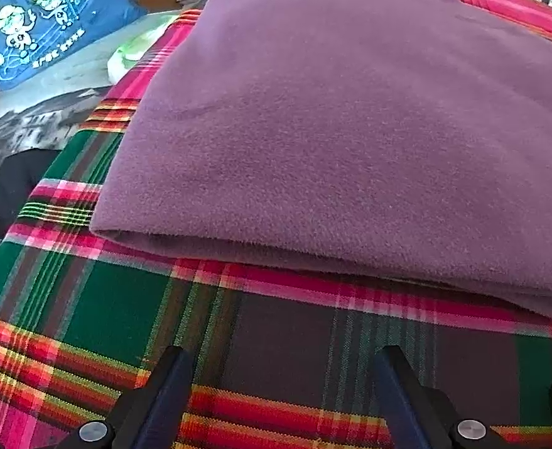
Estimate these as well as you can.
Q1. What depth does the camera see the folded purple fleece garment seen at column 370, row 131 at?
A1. 11.9 centimeters.

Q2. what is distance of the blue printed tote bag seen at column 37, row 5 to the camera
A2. 42.8 centimeters.

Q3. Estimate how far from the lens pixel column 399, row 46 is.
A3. 14.6 centimeters.

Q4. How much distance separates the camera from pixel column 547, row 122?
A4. 13.7 centimeters.

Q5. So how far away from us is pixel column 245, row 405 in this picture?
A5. 11.5 centimeters.

